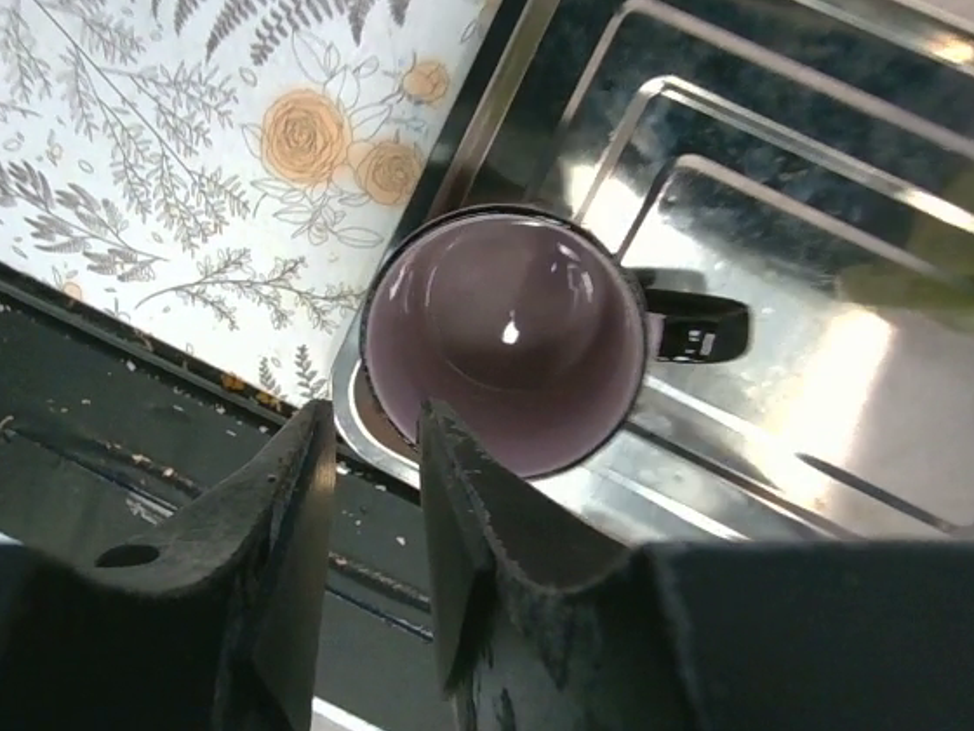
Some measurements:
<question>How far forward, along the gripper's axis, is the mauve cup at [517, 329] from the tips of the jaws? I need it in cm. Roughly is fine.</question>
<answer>9</answer>
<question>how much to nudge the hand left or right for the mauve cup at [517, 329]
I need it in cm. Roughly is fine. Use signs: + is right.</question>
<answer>5</answer>
